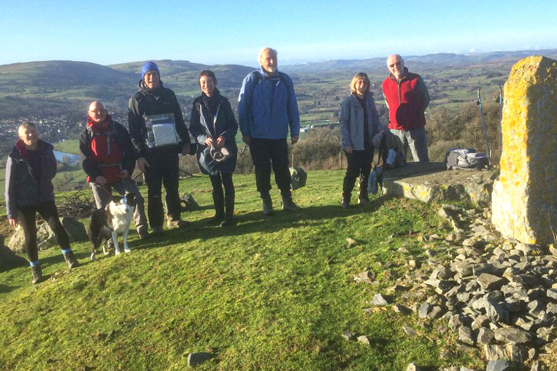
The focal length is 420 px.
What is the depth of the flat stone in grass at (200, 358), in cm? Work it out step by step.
Endpoints: (187, 361), (212, 356)
True size ≈ 27.7 cm
Size in pixels = √((212 - 187)² + (361 - 356)²) = 25 px
Depth = focal length × true size / size in pixels = 420 × 27.7 / 25 = 465.4 cm
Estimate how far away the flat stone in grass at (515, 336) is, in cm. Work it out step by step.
Endpoints: (494, 333), (532, 337)
True size ≈ 36.8 cm
Size in pixels = √((532 - 494)² + (337 - 333)²) = 38 px
Depth = focal length × true size / size in pixels = 420 × 36.8 / 38 = 406.7 cm
